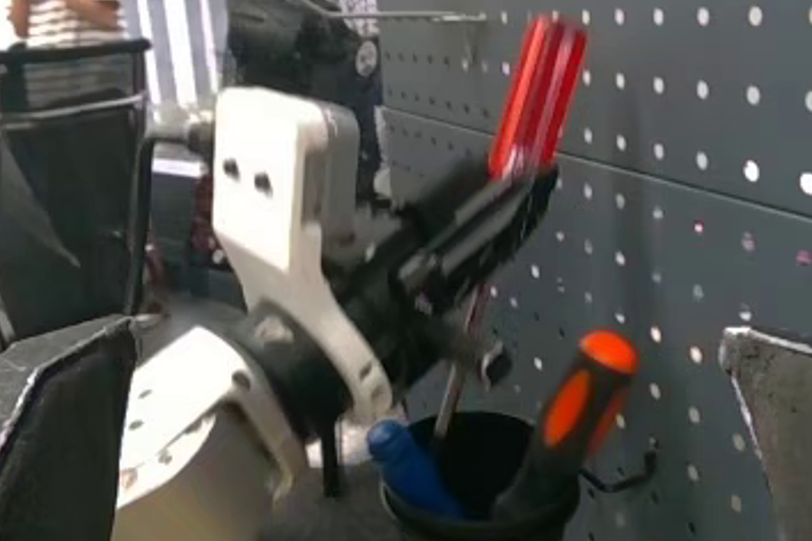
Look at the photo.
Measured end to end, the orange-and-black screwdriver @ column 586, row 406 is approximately 8.5 centimeters.
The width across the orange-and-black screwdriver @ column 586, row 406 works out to 2.7 centimeters.
